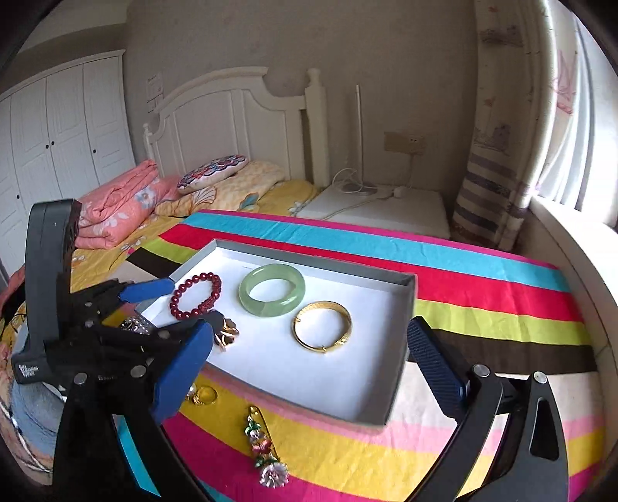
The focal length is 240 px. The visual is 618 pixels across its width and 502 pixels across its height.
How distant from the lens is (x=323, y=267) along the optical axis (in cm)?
29.0

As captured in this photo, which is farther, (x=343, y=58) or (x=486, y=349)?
(x=343, y=58)

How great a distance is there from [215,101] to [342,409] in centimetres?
146.7

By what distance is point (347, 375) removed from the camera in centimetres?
18.8

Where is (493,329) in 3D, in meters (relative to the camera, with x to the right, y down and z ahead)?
(0.205, 0.083, 0.200)

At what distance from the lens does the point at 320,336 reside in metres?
0.226

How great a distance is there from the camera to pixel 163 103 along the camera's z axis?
1195 mm

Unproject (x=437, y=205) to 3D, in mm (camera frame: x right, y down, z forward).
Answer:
(491, -192, 816)

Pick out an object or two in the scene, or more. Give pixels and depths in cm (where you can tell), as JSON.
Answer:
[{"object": "gold bangle", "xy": [323, 326]}, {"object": "flower brooch pin", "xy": [265, 448], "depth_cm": 13.5}, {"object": "grey-rimmed white tray", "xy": [402, 348]}, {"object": "red bead bracelet", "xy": [195, 295]}, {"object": "gold ring", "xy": [205, 396]}, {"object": "green jade bangle", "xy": [272, 290]}]

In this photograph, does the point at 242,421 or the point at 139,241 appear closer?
the point at 242,421

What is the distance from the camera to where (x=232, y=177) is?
100.9 cm

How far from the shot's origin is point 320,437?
144 mm

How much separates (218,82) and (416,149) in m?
1.100

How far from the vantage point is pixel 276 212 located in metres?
0.887

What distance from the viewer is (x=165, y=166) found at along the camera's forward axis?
152.5cm

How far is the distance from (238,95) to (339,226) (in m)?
1.079

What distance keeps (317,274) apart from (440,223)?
1.968 ft

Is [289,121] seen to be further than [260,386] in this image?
Yes
